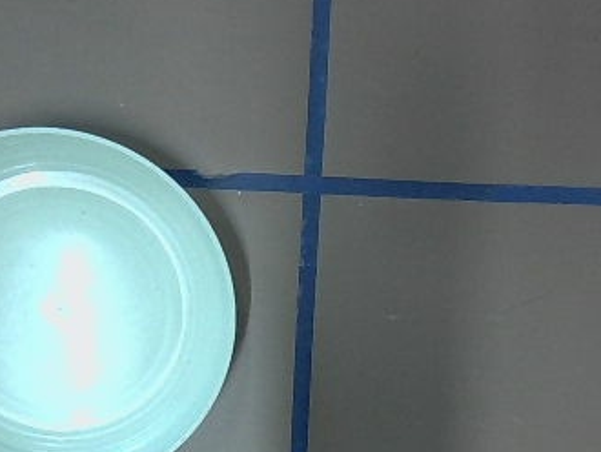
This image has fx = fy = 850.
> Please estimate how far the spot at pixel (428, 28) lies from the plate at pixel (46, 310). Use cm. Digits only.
25.9
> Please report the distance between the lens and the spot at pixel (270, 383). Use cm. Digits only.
48.3
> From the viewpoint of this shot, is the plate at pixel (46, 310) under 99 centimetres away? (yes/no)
yes
